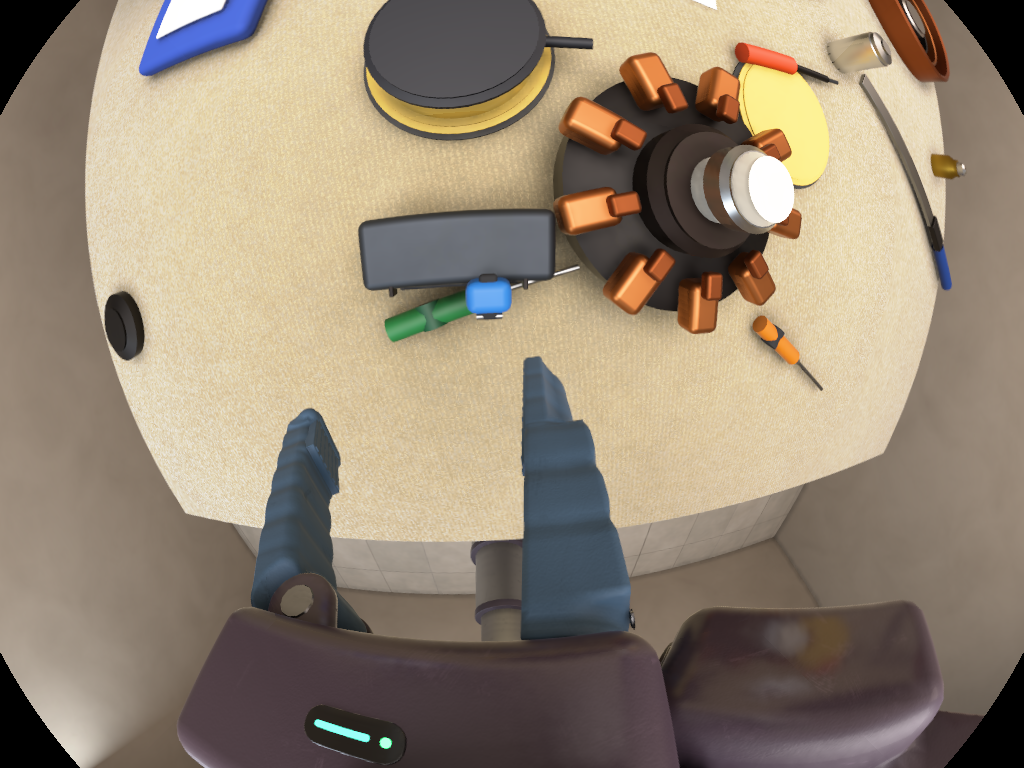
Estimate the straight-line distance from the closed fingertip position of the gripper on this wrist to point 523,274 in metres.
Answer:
0.114

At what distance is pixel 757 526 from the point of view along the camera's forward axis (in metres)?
1.837

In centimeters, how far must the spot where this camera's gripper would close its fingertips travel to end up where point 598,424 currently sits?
25.6

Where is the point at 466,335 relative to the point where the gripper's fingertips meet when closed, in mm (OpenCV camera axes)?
(-57, -53, 169)

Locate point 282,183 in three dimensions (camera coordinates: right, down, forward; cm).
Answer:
(-24.2, -21.2, 26.9)

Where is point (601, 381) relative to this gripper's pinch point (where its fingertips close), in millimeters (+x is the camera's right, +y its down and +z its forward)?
(96, -5, 204)

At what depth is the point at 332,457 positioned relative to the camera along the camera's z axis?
0.174 meters

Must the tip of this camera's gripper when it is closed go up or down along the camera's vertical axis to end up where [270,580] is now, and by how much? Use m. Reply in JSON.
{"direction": "down", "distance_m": 0.056}

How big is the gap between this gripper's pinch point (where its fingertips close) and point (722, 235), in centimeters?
21.0

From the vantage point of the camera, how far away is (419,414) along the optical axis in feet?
1.315

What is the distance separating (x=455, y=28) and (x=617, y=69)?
0.559ft

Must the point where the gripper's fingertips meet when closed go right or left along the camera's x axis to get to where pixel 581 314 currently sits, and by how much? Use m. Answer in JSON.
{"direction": "right", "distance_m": 0.065}

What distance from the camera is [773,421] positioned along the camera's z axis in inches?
17.85

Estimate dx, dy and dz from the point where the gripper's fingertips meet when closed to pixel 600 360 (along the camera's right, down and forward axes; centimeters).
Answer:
(9.2, -2.9, 19.2)

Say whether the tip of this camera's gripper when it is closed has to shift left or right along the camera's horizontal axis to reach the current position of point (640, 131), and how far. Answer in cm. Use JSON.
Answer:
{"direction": "right", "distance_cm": 8.7}

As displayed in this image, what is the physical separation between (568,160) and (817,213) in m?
0.381

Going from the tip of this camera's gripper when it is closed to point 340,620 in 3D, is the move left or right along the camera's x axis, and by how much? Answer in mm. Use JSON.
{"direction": "left", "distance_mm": 54}

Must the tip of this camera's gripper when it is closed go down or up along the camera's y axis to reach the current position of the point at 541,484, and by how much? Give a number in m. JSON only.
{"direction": "down", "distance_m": 0.025}

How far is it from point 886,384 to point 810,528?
1897 mm

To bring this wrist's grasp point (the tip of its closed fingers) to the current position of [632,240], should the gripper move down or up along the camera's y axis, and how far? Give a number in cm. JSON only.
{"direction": "up", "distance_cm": 12.9}
